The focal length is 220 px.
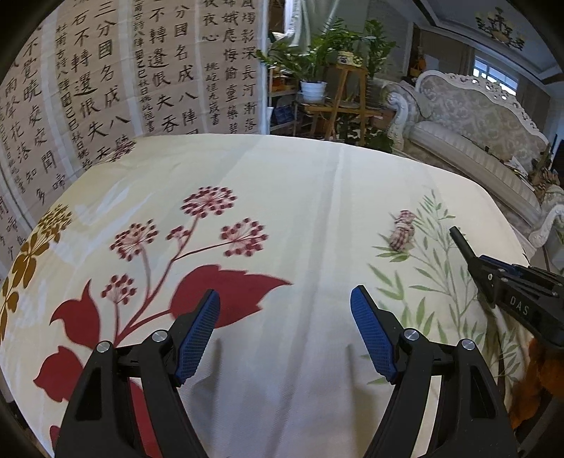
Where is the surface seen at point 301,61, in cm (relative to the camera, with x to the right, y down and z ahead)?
(10.0, -103.5, 95.8)

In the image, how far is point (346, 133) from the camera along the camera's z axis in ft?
4.320

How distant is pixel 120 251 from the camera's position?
6.33 inches

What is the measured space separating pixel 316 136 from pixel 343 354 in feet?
4.978

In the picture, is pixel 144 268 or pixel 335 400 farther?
pixel 144 268

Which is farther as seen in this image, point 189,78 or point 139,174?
point 189,78

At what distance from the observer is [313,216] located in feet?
0.664

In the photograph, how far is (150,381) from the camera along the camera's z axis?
47 millimetres

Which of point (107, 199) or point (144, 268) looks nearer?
point (144, 268)

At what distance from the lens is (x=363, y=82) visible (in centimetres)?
97.9

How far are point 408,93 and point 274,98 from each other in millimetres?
1011

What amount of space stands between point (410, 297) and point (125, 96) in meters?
0.959

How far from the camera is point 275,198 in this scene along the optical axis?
0.720 feet

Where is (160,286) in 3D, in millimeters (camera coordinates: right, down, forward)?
(-95, 38, 143)

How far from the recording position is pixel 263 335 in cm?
12.4

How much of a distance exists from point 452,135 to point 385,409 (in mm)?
1807

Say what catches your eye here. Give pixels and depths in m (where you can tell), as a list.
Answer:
- tube [462, 241]: 0.175 m
- crumpled red-and-white wrapper [402, 231]: 0.175 m
- flowered tablecloth [282, 197]: 0.221 m
- wooden stand [342, 88]: 0.991 m
- ornate sofa [476, 123]

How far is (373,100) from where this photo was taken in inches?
44.26
